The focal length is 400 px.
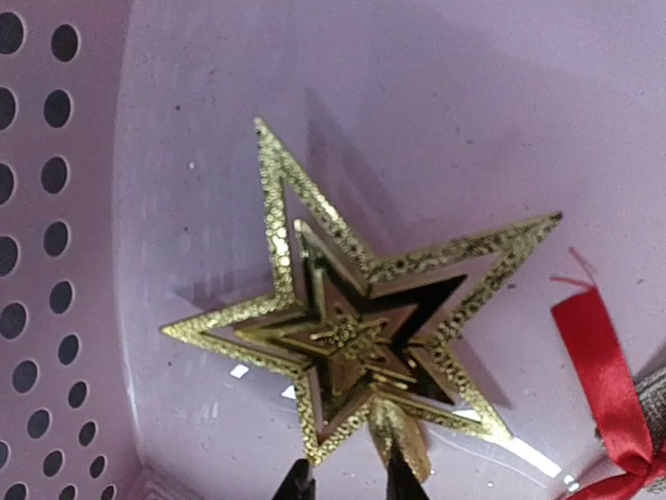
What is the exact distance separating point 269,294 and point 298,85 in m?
0.047

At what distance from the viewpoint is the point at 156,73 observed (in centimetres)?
8.4

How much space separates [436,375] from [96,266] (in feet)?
0.295

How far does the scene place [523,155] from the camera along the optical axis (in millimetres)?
74

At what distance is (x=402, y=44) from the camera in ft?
0.242

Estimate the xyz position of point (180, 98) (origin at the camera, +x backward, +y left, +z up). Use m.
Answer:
(-0.085, 0.036, 0.036)

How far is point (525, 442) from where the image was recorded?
0.088 metres

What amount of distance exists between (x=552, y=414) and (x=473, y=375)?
26 mm

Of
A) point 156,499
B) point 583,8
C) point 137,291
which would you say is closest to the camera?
point 583,8

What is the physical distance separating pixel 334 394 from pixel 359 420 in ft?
0.033

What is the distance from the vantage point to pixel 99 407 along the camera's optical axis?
102 mm

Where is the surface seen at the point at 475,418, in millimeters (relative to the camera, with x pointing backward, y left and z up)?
(-89, -35, -41)

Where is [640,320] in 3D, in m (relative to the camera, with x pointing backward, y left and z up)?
(-0.075, -0.073, -0.016)

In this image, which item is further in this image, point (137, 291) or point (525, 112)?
point (137, 291)

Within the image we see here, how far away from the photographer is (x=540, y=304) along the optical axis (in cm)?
8.0

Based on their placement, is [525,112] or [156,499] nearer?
[525,112]

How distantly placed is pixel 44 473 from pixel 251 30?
0.127 metres

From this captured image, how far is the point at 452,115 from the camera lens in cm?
7.5

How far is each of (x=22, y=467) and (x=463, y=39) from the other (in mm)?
146

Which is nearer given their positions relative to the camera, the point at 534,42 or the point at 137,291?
the point at 534,42

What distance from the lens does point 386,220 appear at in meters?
0.083

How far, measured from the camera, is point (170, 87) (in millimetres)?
85

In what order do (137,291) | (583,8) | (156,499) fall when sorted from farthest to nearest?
(156,499) → (137,291) → (583,8)
